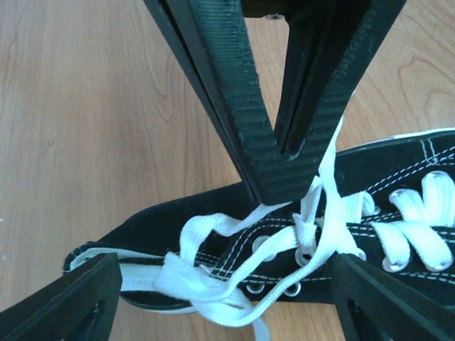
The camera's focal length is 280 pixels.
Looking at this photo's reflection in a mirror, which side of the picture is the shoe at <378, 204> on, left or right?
Left
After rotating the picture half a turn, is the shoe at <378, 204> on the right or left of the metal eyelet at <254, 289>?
Left
